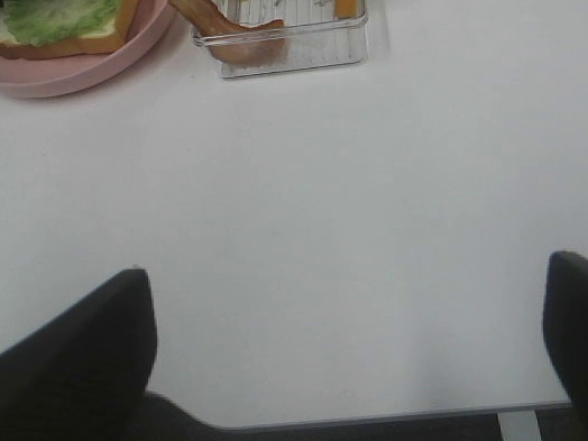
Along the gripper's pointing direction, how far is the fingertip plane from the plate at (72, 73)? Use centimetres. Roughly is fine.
36

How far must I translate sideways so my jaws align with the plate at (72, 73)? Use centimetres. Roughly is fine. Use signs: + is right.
-21

